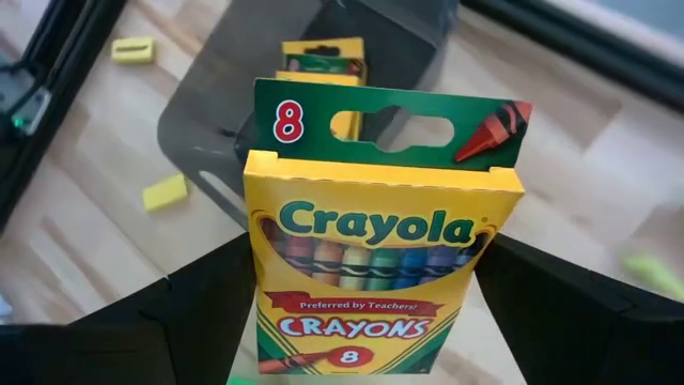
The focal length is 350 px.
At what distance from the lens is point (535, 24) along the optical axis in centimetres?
23.8

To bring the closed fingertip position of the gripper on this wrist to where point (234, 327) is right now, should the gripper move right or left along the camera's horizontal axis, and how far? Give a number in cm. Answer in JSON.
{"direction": "left", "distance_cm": 3.7}

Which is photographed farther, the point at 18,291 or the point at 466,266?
the point at 18,291

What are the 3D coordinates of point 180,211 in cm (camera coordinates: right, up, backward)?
(-15.3, -2.1, -33.1)

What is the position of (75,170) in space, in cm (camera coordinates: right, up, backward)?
(-28.7, 2.1, -37.3)

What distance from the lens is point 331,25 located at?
0.29 metres

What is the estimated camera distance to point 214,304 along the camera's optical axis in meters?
0.07

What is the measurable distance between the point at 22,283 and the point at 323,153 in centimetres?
48.7

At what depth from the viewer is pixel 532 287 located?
7.9cm

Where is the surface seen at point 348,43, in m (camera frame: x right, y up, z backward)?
(0.007, 0.112, -0.266)

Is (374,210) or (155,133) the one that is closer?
(374,210)

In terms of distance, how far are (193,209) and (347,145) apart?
0.28 meters

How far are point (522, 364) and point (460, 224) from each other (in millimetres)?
37

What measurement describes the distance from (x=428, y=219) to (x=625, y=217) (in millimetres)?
215

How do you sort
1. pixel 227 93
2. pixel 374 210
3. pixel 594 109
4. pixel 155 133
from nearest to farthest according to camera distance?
pixel 374 210 → pixel 594 109 → pixel 227 93 → pixel 155 133

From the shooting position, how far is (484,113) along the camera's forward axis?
8.5 centimetres

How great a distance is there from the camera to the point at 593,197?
231mm

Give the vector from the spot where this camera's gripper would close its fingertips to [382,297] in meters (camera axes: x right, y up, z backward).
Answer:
(0.002, -0.014, 0.005)

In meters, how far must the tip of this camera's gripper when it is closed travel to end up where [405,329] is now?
0.03

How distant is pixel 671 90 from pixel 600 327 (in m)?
0.24

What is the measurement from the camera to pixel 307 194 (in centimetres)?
8.4

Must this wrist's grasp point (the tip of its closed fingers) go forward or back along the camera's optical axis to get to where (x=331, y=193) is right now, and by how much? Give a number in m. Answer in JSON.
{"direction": "back", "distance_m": 0.025}

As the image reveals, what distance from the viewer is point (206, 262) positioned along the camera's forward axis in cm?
8.1

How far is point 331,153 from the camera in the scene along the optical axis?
0.09 metres

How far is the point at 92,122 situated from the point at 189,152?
0.19 meters

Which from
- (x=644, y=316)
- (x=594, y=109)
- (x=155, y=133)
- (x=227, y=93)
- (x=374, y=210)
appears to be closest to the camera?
(x=644, y=316)
